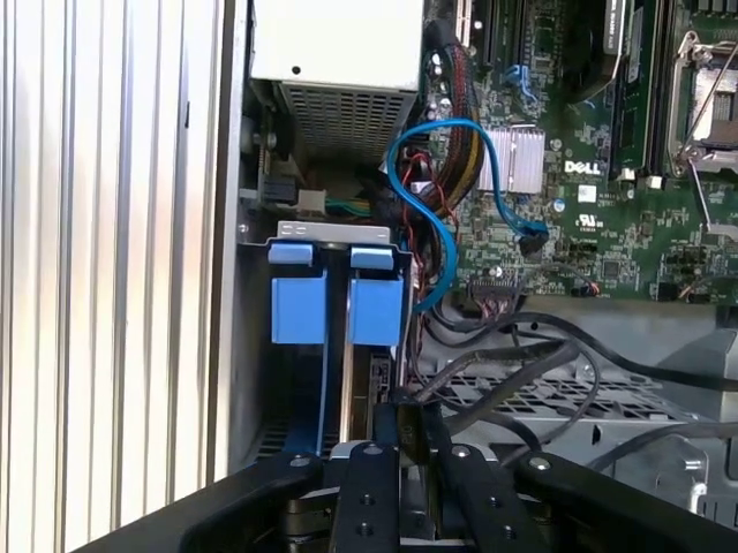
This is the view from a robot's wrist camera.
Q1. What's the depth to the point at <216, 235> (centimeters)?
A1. 16.7 cm

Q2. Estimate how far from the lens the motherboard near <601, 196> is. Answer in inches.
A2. 12.9 in

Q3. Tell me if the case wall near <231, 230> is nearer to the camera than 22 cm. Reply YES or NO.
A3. YES

